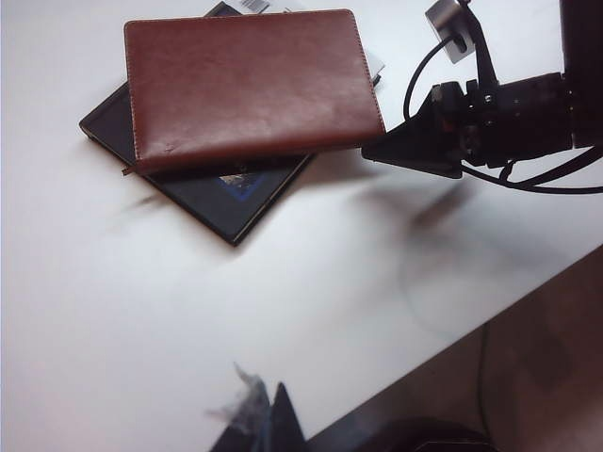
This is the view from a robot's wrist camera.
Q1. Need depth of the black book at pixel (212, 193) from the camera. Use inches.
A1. around 14.7 inches

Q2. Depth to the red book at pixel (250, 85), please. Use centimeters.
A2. around 39.1 centimeters

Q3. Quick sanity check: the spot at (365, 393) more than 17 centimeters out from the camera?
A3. yes

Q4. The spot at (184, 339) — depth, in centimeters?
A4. around 35.5 centimeters

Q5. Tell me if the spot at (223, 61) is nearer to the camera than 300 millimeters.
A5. no

